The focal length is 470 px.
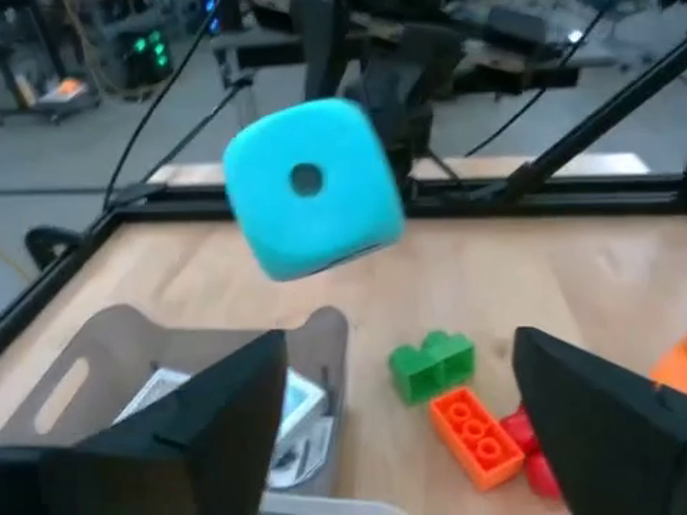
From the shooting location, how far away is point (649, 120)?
2748 millimetres

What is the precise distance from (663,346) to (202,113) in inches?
151.33

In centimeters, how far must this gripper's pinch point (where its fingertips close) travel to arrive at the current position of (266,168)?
14.9

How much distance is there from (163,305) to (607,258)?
46.9cm

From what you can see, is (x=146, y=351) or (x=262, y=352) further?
(x=146, y=351)

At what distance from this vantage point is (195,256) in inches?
21.73

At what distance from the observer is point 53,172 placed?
3.02 metres

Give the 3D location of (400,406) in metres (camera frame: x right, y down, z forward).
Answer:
(0.044, 0.116, 0.356)

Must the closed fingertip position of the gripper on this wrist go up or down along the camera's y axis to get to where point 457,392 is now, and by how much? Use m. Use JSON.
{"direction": "down", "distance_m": 0.078}

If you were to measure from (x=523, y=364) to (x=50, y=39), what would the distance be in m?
5.12

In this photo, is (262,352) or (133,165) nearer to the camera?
(262,352)

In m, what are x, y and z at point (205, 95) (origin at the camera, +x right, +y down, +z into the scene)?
(-1.223, -1.440, 4.147)

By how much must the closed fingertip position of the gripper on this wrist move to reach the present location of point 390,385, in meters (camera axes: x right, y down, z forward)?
(0.025, 0.083, 0.265)

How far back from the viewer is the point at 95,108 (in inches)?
162.59

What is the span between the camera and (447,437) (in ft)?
1.05

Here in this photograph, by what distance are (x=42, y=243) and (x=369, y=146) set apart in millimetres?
508

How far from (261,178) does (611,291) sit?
0.37 m

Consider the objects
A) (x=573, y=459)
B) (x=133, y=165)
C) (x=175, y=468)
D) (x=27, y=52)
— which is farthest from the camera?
(x=27, y=52)

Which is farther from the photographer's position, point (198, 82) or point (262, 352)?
point (198, 82)

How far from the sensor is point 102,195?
270.4 centimetres

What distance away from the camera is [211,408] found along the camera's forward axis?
68mm

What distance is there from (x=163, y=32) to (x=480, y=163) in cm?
499.6

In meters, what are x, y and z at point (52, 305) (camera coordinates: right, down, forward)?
(-0.313, 0.052, 0.501)

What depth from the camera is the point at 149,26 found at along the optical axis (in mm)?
4538

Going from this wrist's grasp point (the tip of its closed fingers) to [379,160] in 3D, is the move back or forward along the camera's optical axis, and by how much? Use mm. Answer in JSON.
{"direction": "forward", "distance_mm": 124}

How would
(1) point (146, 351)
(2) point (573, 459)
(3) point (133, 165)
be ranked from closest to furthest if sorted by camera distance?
(2) point (573, 459) → (1) point (146, 351) → (3) point (133, 165)

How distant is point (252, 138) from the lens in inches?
9.17
